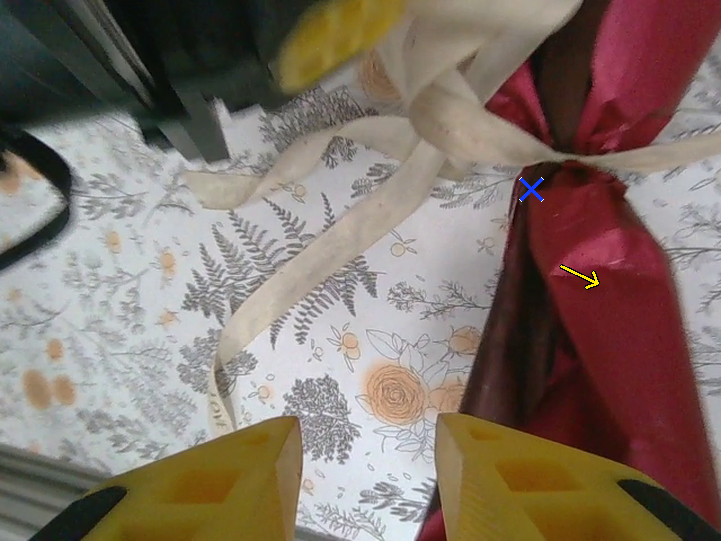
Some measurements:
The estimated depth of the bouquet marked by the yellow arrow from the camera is 6.1 inches.
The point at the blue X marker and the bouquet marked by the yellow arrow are 2.0 inches apart.
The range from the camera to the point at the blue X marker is 7.3 inches.
